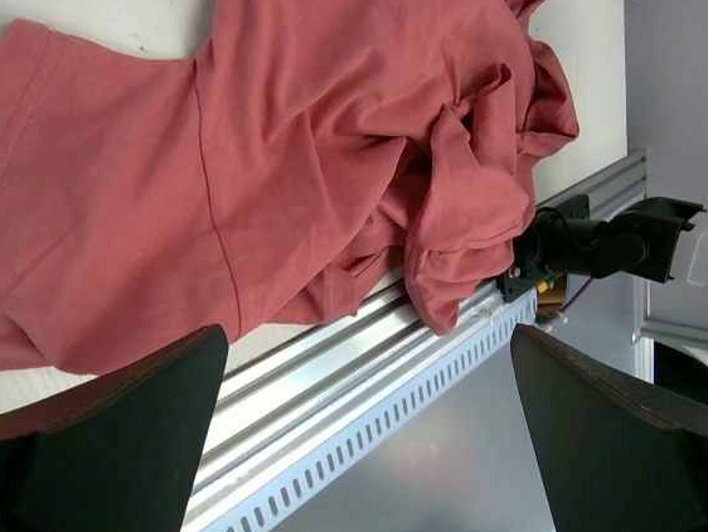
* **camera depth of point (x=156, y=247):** 28.9 centimeters
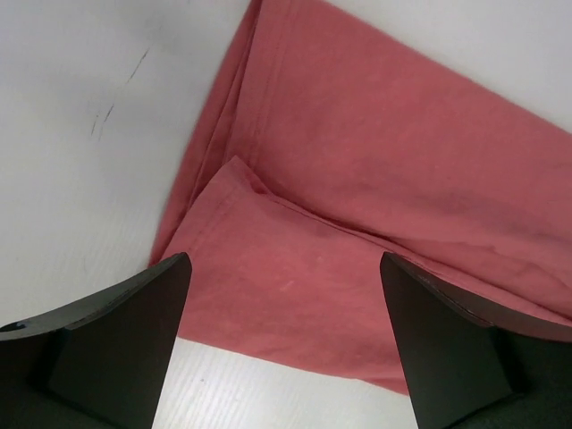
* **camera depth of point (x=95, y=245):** 22.7 centimeters
